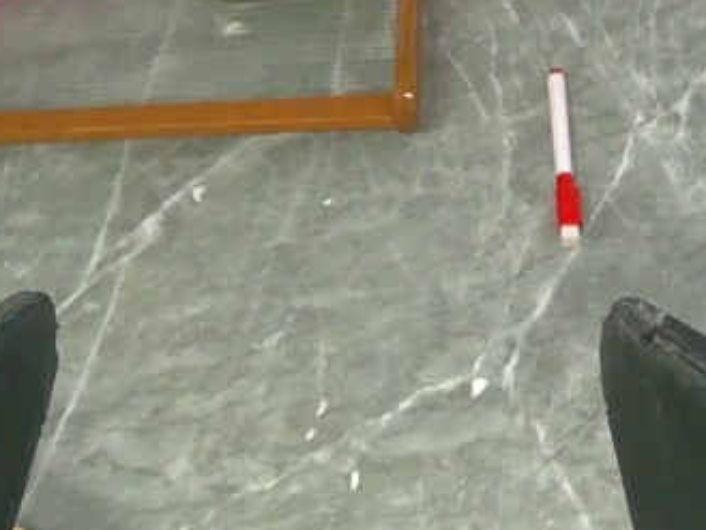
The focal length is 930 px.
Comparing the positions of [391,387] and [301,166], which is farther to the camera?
[301,166]

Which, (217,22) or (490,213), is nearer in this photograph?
(490,213)

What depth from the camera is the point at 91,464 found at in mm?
476

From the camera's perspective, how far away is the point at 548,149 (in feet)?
1.694

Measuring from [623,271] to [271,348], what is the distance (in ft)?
0.609

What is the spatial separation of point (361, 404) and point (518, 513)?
0.298ft

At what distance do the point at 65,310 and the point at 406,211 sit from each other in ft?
0.640

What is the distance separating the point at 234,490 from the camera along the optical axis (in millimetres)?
460

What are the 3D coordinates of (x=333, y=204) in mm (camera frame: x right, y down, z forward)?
(-11, -34, 520)

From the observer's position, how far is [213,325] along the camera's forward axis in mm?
499

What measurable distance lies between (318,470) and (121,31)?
316 mm

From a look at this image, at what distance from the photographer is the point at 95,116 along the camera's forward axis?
21.78 inches

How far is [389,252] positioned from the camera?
19.77 inches

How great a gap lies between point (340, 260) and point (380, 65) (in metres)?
0.130

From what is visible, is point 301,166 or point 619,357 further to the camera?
point 301,166

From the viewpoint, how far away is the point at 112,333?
19.91 inches

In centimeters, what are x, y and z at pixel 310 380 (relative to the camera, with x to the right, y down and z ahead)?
(-2.2, 5.8, 47.8)

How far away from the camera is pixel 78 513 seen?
1.531ft

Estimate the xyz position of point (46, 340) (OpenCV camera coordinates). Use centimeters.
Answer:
(-4.9, 1.2, 14.9)

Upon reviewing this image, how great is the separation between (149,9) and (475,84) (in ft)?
0.730

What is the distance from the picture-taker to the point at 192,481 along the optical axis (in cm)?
46.4

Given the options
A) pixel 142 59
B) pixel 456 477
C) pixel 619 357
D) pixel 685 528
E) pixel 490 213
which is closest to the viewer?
pixel 685 528

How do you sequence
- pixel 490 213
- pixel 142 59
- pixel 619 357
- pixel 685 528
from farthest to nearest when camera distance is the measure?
pixel 142 59 → pixel 490 213 → pixel 619 357 → pixel 685 528
